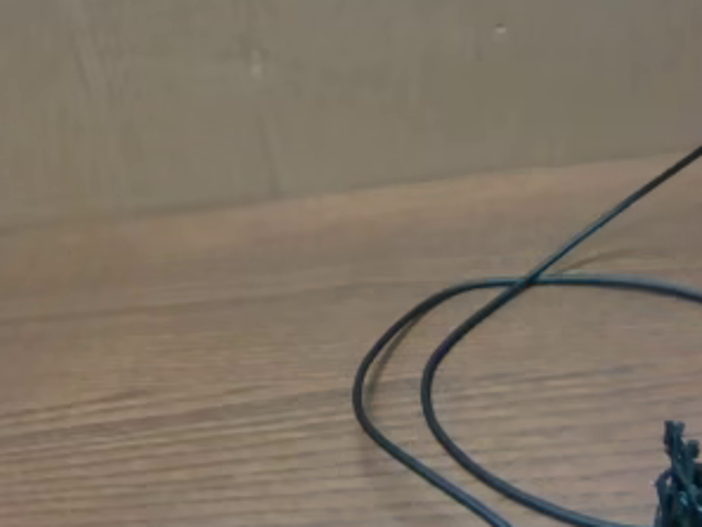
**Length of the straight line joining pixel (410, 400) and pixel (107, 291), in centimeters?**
26.9 cm

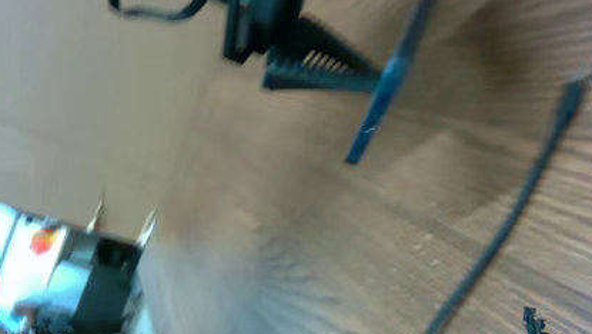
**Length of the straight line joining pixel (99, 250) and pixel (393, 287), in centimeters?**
385.7 cm

